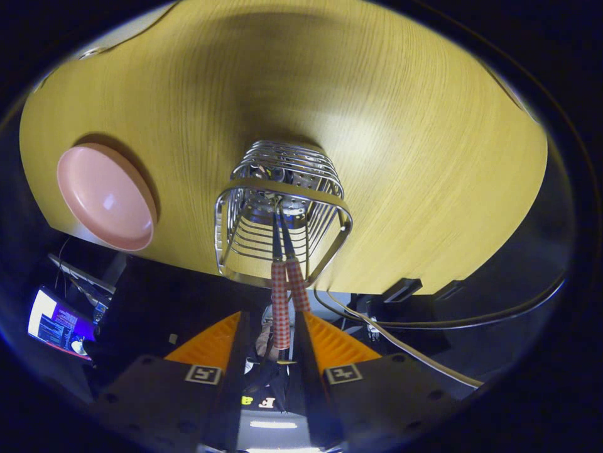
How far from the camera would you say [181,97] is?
127 millimetres

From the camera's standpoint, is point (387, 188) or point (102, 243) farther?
point (102, 243)

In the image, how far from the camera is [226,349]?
8.0 centimetres

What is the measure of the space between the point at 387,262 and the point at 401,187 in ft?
0.495

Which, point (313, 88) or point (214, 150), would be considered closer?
point (313, 88)

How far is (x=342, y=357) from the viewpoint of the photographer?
0.256 ft

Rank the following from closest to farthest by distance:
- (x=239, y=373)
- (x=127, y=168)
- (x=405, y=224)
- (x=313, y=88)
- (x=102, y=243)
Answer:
(x=239, y=373), (x=313, y=88), (x=127, y=168), (x=405, y=224), (x=102, y=243)

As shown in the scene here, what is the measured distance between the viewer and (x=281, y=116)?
0.151m

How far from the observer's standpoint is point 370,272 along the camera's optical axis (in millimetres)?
319

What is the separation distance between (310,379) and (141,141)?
10.46 inches

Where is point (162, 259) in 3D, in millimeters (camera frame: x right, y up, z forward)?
(-254, -68, 312)

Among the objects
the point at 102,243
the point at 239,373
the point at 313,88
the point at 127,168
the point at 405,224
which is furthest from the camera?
the point at 102,243

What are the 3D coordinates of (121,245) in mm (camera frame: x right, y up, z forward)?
(-300, -32, 247)

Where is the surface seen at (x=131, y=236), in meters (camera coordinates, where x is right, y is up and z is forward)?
(-0.275, -0.015, 0.252)

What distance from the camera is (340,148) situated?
17.4cm

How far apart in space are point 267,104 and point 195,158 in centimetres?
9.5

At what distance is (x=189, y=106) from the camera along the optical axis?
13.5 centimetres

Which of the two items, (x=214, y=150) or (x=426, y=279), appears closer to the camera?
(x=214, y=150)

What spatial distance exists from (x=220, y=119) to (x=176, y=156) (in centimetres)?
6.7

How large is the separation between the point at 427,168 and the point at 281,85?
0.551 feet

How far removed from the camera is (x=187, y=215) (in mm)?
234

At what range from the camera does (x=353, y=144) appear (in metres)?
0.170

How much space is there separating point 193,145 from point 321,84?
136 millimetres
